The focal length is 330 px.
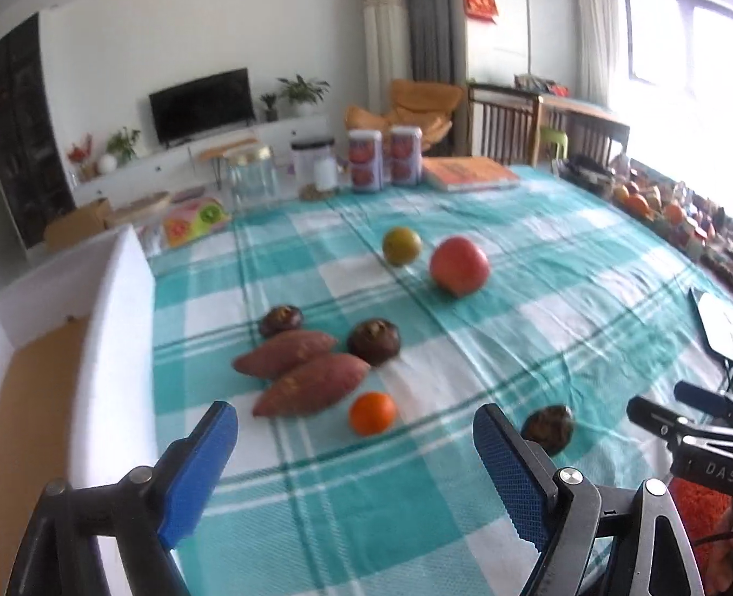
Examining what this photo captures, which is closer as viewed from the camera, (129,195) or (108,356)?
(108,356)

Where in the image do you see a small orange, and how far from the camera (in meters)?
[371, 413], 0.234 meters

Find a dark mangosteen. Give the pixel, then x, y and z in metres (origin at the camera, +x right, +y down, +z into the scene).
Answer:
(279, 320), at (-0.086, 0.022, 0.324)

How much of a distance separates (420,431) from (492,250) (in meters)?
0.304

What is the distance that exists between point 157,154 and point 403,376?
113.38 inches

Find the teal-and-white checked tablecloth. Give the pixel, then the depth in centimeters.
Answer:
(546,303), 35.7 centimeters

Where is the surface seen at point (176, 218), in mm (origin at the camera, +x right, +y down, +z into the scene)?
(-333, -145, 510)

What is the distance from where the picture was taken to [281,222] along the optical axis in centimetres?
54.6

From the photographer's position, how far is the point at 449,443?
232mm

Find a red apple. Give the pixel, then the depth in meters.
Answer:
(459, 266), 0.338 meters

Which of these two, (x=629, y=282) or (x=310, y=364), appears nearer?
(x=310, y=364)

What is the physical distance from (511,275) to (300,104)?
2755mm

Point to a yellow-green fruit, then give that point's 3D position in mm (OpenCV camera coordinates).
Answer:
(401, 245), at (43, -64, 405)

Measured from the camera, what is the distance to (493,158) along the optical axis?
2.228 metres

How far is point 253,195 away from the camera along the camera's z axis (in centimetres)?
56.0

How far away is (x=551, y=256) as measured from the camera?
0.440 m

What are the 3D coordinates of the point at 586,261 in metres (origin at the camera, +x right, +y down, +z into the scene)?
(0.336, -0.059, 0.430)

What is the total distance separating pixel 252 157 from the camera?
1.698 ft

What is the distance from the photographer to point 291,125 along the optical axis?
8.201ft

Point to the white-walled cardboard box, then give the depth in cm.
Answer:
[113,303], 23.7 cm

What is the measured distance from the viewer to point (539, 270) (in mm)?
413

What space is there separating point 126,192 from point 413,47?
8.943ft

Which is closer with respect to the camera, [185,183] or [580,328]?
[580,328]
